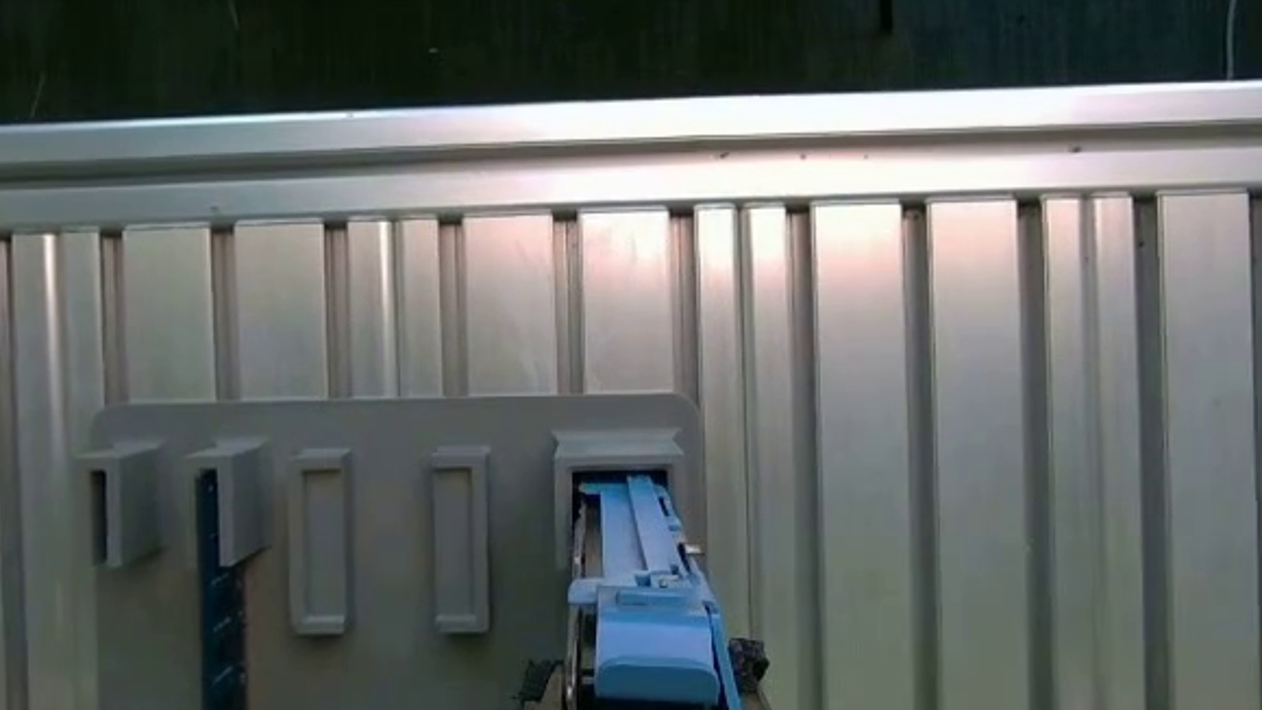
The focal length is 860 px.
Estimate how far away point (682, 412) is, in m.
0.288
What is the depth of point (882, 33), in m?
1.102
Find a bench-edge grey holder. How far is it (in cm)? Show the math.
Pixel: (122, 473)
Endpoints: (117, 445), (128, 562)
Size in the image = √((128 - 117)² + (562 - 445)²) = 118 px
Real size ≈ 3.7 cm
Distance = focal length × real size / size in the image = 860 × 3.7 / 118 = 27.0 cm
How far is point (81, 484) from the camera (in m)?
0.267
